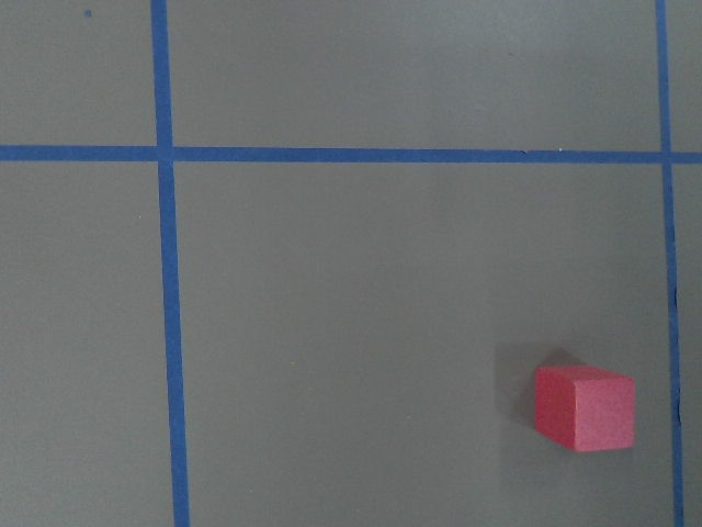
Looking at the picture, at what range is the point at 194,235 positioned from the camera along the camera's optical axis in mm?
346

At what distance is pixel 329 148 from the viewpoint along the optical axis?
366 mm

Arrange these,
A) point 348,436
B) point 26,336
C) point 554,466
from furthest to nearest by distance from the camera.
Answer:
point 554,466 → point 348,436 → point 26,336

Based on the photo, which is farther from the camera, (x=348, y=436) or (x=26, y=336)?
(x=348, y=436)

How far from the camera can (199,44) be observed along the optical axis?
1.133 feet

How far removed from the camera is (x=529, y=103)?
1.311ft

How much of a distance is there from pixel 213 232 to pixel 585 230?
29.0cm

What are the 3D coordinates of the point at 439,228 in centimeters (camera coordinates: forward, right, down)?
(38.4, 6.7, -2.8)

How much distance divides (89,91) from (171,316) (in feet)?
0.51

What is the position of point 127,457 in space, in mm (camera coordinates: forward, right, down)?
(338, -148, 127)

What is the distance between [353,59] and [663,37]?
0.886 feet

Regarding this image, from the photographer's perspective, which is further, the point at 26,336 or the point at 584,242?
the point at 584,242

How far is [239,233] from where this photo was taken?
0.35 metres

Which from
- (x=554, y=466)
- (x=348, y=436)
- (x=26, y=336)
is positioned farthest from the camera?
(x=554, y=466)

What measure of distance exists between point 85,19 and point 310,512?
36.8 cm

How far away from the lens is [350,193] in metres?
0.37

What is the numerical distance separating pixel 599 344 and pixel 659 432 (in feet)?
0.32

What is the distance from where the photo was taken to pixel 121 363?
0.34 metres

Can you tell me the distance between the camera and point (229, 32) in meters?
0.35

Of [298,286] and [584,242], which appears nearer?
[298,286]

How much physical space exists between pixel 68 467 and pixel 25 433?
0.04m

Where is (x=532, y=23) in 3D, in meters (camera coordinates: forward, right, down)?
(0.400, 0.143, -0.190)

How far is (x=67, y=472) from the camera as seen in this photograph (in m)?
0.33
